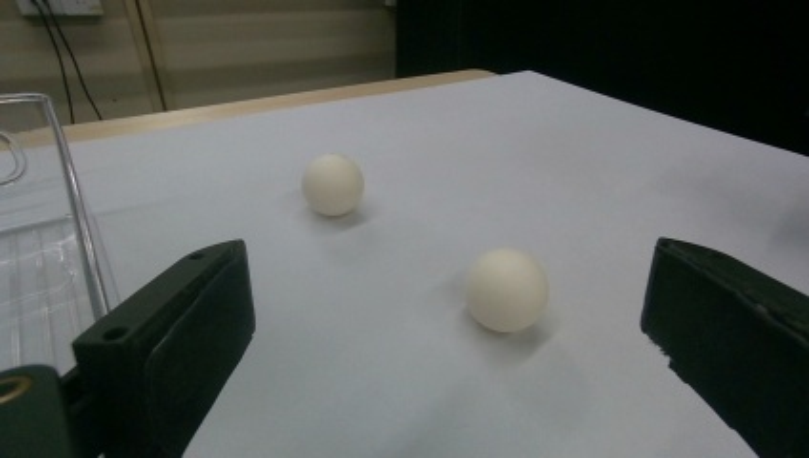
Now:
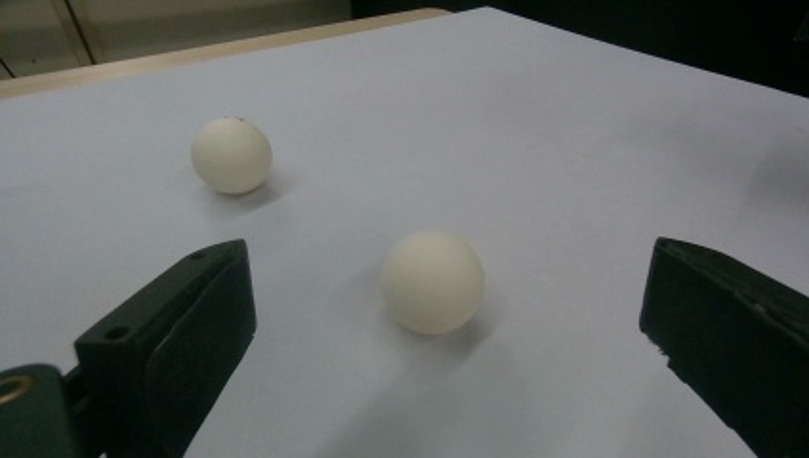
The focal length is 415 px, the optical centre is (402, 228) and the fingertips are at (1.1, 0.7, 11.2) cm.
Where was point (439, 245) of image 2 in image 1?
[514, 259]
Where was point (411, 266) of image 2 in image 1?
[493, 273]
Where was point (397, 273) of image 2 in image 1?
[480, 280]
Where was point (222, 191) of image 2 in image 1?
[321, 213]
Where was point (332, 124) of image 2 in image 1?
[405, 165]
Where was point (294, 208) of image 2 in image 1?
[381, 230]
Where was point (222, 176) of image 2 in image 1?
[327, 200]
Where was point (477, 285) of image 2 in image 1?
[544, 292]
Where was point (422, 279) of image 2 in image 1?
[502, 283]
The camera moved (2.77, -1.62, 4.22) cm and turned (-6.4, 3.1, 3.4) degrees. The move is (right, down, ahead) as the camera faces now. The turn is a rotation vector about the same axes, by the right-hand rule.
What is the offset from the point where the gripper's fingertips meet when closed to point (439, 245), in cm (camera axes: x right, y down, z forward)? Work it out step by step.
In image 1: (514, 259)
Lens distortion: small
Corrected for the turn = (514, 259) rotated by (6.4, -3.1, -3.4) degrees = (490, 207)
Disparity in x = 490 − 439 = 51 px
Pixels from centre = 490 − 402 = 88 px
Depth = (focal length × move right − pixels from centre × move ahead) / disparity = (415 × 2.77 − 88 × 4.22) / 51 = (1149.55 − 371.36) / 51 = 778.19 / 51 = 15.3 cm
Right of the camera = (x − centre x) × depth / focal length = (439 − 402) × 15.3 / 415 = 1.4 cm
Down from the camera = (y − centre y) × depth / focal length = (245 − 228) × 15.3 / 415 = 0.6 cm
From the fingertips = (right, down, depth) − fingertips = (1.4, 0.6, 15.3) − (1.1, 0.7, 11.2) = (0.3, -0.1, 4.1) cm
Between the fingers? no
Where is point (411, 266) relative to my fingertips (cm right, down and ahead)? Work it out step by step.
In image 1: (493, 273)
Lens distortion: small
Corrected for the turn = (493, 273) rotated by (6.4, -3.1, -3.4) degrees = (470, 222)
Disparity in x = 470 − 411 = 59 px
Pixels from centre = 470 − 402 = 68 px
Depth = (focal length × move right − pixels from centre × move ahead) / disparity = (415 × 2.77 − 68 × 4.22) / 59 = (1149.55 − 286.96) / 59 = 862.59 / 59 = 14.6 cm
Right of the camera = (x − centre x) × depth / focal length = (411 − 402) × 14.6 / 415 = 0.3 cm
Down from the camera = (y − centre y) × depth / focal length = (266 − 228) × 14.6 / 415 = 1.3 cm
From the fingertips = (right, down, depth) − fingertips = (0.3, 1.3, 14.6) − (1.1, 0.7, 11.2) = (-0.8, 0.6, 3.4) cm
Between the fingers? no
